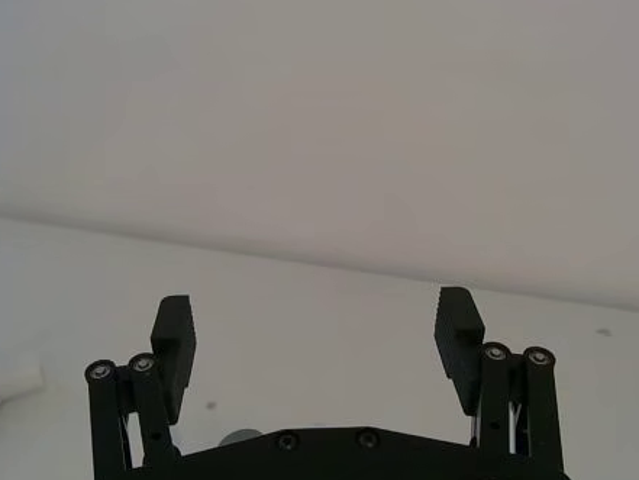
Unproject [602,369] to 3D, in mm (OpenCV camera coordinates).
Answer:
(193, 88, 395)

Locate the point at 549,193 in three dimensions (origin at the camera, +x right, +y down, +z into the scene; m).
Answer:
(0.174, -0.035, 0.438)

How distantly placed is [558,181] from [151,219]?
0.35 m

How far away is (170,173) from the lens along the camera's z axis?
498 millimetres

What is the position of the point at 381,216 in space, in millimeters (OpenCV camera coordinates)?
(51, -19, 476)

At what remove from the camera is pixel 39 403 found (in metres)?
0.34

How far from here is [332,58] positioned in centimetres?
41.9

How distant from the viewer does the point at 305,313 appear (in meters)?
0.45

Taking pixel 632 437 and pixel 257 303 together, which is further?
pixel 257 303

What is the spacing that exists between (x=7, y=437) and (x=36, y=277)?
0.17m

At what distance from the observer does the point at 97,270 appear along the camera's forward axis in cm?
46.9

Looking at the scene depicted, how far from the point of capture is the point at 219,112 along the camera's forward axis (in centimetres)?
45.9

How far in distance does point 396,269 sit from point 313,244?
0.07 meters

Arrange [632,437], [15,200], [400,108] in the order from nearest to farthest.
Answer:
[632,437], [400,108], [15,200]

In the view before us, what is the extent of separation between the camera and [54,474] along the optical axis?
0.30 meters

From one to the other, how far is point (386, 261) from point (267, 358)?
0.15m

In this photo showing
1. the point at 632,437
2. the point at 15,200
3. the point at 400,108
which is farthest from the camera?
the point at 15,200

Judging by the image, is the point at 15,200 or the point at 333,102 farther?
the point at 15,200

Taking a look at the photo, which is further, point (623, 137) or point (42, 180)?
point (42, 180)

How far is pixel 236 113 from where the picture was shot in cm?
45.7

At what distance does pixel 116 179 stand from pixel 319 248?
195mm

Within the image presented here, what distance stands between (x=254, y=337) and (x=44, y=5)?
1.021 ft

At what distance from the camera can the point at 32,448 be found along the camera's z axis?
0.31 metres
